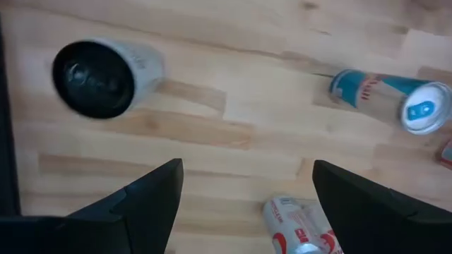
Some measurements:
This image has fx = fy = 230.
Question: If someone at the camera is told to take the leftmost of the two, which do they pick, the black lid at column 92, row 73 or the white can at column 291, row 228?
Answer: the black lid

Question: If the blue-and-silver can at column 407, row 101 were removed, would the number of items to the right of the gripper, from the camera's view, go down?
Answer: yes

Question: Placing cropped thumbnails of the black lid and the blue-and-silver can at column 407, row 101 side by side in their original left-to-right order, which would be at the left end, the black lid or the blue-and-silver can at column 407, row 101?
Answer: the black lid

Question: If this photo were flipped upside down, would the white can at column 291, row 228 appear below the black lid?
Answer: no

